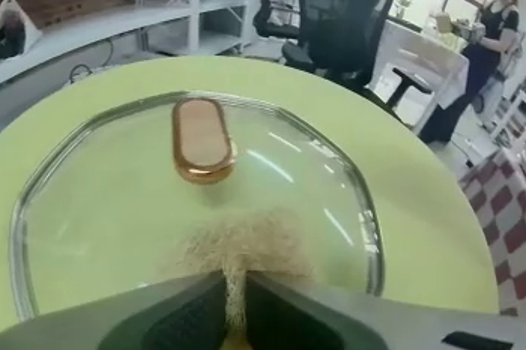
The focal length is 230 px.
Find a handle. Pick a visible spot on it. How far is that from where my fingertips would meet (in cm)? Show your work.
Where the fingertips would meet: pixel (247, 268), depth: about 11.0 cm
Handle: pixel (202, 138), depth: about 13.1 cm
Forward = object depth - fingertip depth = 13.1 - 11.0 = 2.1 cm
Right of the fingertips: about -2.5 cm
Down from the fingertips: about -6.7 cm
Distance = sqrt(forward^2 + right^2 + down^2) = sqrt(2.1^2 + (-2.5)^2 + (-6.7)^2) = 7.5 cm
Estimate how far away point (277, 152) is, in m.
0.24
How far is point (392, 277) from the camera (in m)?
0.15
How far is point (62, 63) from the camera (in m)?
1.37
